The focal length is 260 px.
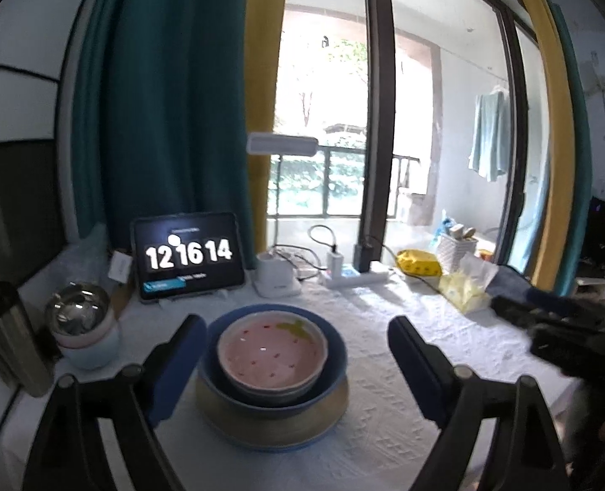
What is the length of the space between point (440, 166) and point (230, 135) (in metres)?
2.312

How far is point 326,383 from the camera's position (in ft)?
0.788

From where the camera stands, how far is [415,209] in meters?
2.316

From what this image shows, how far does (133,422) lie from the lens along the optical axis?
0.049 meters

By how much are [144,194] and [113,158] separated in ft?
0.388

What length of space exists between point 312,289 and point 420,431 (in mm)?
404

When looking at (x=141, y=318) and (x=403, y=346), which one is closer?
(x=403, y=346)

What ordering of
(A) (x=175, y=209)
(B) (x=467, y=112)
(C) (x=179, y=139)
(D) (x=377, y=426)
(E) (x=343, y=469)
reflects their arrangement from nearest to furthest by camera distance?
(E) (x=343, y=469), (D) (x=377, y=426), (C) (x=179, y=139), (A) (x=175, y=209), (B) (x=467, y=112)

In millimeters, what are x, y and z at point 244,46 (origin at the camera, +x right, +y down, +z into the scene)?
(-119, -425, 417)

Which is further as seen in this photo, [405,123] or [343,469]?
[405,123]

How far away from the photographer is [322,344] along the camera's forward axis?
27.2 cm

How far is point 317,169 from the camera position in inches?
83.71

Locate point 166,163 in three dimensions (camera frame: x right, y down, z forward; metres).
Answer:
(-0.296, -0.183, 0.490)

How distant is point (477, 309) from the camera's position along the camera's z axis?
48.8 centimetres

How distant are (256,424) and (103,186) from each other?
1.949 ft

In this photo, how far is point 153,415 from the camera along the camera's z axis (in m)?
0.062

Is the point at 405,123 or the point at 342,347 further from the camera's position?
the point at 405,123

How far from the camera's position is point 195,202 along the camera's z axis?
21.92 inches

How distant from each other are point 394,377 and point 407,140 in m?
2.323

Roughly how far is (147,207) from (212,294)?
25.4cm

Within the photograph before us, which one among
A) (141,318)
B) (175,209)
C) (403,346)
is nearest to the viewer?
(403,346)

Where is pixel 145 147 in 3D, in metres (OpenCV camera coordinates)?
(-0.337, -0.215, 0.453)

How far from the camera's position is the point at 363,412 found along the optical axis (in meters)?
0.282
